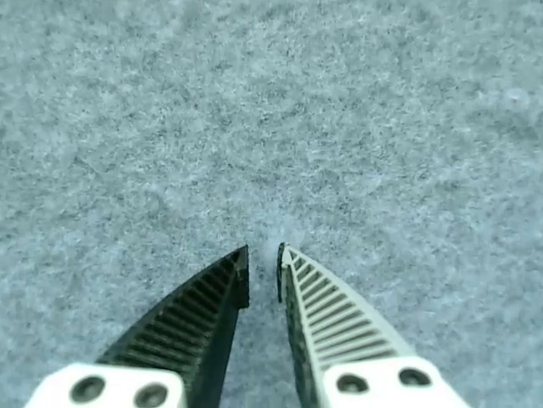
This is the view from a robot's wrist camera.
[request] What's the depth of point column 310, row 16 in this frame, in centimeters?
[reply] 13.6 centimeters
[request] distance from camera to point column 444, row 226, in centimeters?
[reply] 12.8 centimeters
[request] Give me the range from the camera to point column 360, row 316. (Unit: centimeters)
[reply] 9.5 centimeters
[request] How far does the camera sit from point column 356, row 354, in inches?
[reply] 3.3 inches
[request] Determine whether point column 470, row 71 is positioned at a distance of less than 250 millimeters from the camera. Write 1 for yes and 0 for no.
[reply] 1
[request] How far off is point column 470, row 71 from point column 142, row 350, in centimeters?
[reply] 13.3 centimeters
